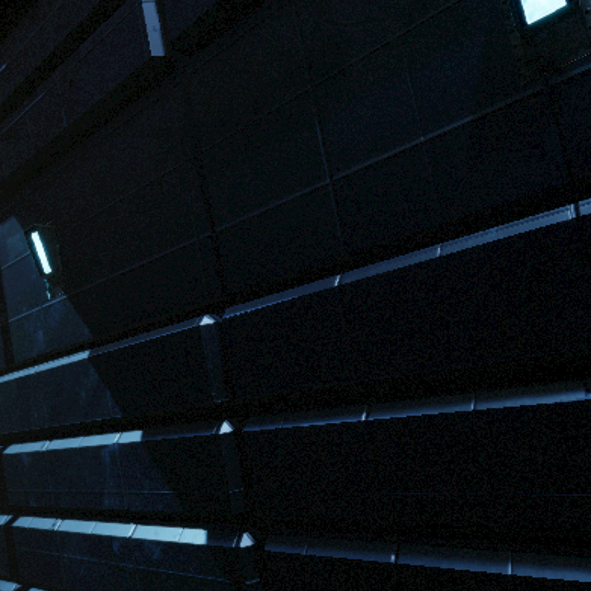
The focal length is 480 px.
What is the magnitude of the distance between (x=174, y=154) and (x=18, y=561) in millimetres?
5704

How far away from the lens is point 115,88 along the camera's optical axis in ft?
16.0

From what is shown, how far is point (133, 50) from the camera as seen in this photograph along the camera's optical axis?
15.4 ft

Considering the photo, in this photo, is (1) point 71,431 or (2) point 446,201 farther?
(1) point 71,431

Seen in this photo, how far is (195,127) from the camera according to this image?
465 cm

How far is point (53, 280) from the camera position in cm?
607

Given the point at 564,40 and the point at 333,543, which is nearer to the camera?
the point at 564,40

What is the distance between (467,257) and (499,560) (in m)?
1.81

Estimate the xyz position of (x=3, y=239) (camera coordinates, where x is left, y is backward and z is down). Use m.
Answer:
(4.04, -6.85, -0.76)

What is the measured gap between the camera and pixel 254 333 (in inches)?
151

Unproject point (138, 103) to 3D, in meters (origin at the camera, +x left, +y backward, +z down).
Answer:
(1.59, -5.01, -1.93)

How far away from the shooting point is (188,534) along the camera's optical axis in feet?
14.6

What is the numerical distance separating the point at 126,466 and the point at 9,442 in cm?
309

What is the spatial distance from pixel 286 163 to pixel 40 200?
3916 millimetres

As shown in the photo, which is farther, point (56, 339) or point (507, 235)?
point (56, 339)

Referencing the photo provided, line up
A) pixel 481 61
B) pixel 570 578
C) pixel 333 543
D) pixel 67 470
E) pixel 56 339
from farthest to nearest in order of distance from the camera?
1. pixel 56 339
2. pixel 67 470
3. pixel 333 543
4. pixel 481 61
5. pixel 570 578

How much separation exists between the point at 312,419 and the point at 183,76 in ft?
11.2

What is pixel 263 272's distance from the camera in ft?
13.3

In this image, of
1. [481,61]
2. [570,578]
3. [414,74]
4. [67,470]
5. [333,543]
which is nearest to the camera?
[570,578]

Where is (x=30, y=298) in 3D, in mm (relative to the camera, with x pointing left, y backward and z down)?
(3457, -6435, 54)

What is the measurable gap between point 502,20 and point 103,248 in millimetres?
4344

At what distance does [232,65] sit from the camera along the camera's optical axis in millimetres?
4229

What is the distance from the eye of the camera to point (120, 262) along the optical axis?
17.2 ft
